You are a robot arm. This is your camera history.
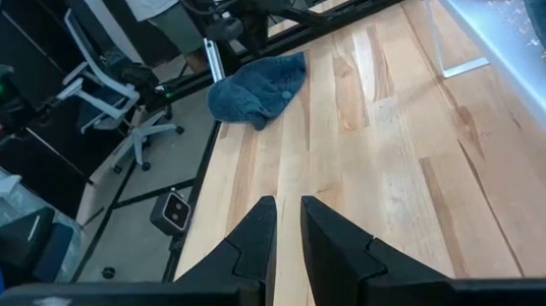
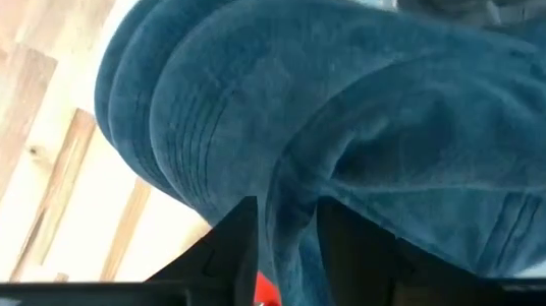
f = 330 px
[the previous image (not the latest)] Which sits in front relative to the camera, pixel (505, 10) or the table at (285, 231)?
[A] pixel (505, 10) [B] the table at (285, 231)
A
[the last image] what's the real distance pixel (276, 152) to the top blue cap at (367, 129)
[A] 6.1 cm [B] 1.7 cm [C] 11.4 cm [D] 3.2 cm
D
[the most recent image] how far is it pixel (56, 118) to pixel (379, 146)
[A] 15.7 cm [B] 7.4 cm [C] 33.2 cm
C
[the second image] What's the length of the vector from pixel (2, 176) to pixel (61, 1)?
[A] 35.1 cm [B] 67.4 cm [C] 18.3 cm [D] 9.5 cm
C
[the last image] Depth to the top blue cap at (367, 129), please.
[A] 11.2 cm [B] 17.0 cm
A
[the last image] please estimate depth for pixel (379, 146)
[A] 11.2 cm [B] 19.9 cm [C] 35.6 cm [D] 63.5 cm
A
